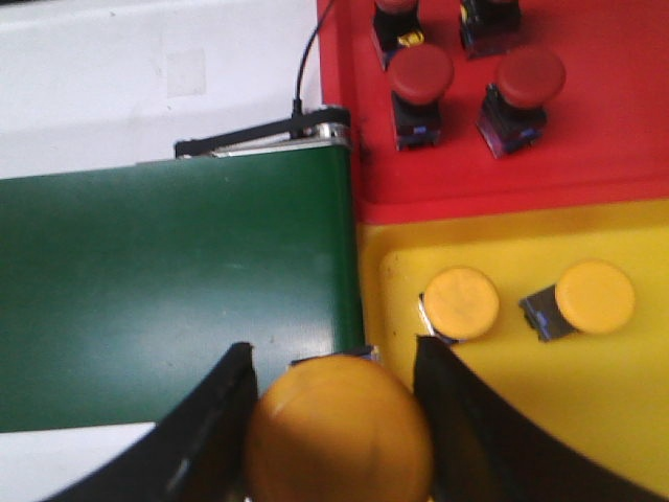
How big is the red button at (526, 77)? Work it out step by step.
Actual span ≈ 3.6 cm
Endpoints: (497, 77), (564, 77)
Apparent span = 564 - 497 = 67 px
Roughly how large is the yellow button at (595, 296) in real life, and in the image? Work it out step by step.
Actual span ≈ 3.7 cm
Endpoints: (570, 322), (621, 270)
Apparent span = √((621 - 570)² + (322 - 270)²) = 73 px
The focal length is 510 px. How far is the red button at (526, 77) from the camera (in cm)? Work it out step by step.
Distance from the camera = focal length · actual span / apparent span = 510 · 3.6 / 67 = 27.4 cm
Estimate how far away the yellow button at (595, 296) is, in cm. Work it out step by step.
Distance from the camera = focal length · actual span / apparent span = 510 · 3.7 / 73 = 25.8 cm
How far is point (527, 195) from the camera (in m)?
0.32
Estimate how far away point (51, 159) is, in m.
0.39
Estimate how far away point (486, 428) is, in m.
0.08
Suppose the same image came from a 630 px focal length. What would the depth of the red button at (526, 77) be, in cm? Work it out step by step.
Distance from the camera = focal length · actual span / apparent span = 630 · 3.6 / 67 = 33.9 cm
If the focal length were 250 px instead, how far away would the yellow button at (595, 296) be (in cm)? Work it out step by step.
Distance from the camera = focal length · actual span / apparent span = 250 · 3.7 / 73 = 12.7 cm
